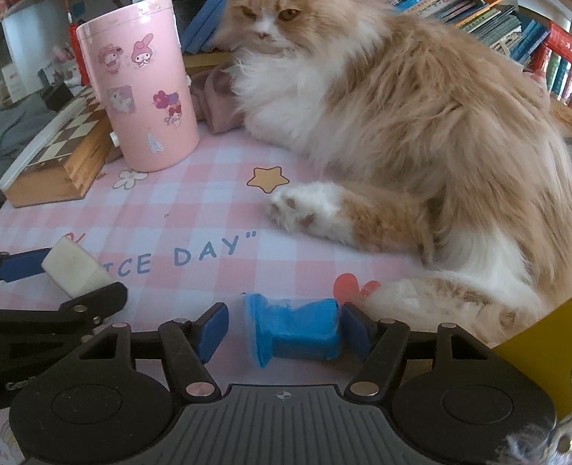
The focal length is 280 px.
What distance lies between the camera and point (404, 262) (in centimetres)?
18.3

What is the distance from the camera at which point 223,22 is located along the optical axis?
239 millimetres

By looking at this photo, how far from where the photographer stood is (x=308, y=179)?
0.234 metres

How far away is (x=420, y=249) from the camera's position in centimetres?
18.0

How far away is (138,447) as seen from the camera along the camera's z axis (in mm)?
35

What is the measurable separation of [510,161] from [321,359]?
6.57 inches

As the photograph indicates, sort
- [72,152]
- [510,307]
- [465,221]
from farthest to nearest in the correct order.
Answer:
[72,152] → [465,221] → [510,307]

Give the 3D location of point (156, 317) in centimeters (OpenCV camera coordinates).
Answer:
(-8.3, 5.4, 15.9)

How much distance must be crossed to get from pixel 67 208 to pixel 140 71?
159 mm

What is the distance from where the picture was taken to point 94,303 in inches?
4.84

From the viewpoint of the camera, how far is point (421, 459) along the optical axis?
34 millimetres

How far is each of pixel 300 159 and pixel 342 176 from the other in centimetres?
6.1

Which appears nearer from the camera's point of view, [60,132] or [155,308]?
[155,308]

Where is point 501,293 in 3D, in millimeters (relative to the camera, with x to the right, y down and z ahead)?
(125, 34, 124)

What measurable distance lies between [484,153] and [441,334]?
12.3 centimetres

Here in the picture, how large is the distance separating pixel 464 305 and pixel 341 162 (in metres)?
0.132

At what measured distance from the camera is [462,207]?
152 millimetres

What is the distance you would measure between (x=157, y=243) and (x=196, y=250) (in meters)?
0.034

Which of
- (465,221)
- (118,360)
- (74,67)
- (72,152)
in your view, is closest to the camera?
(118,360)

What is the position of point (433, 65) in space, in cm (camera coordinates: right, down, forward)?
(11.0, -12.6, 16.1)

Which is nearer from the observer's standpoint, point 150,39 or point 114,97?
point 150,39

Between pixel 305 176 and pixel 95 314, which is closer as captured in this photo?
pixel 95 314

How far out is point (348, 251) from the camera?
0.619ft
